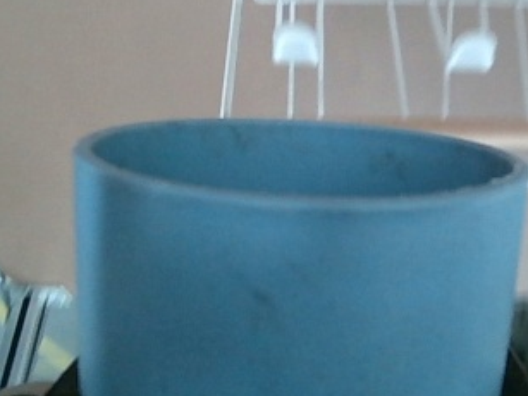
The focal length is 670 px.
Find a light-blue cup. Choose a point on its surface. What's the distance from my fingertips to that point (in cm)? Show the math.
Where the fingertips would meet: at (304, 361), depth ≈ 16.4 cm
Light-blue cup: at (296, 286), depth ≈ 8.1 cm
Ahead = object depth − fingertip depth = 8.1 − 16.4 = -8.3 cm
Right of the fingertips ≈ 0.4 cm
Down from the fingertips ≈ -4.1 cm
Total distance = √(ahead² + right² + down²) = √((-8.3)² + 0.4² + (-4.1)²) = 9.3 cm
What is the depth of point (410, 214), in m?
0.083
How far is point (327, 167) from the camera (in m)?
0.152
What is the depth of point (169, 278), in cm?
8.3
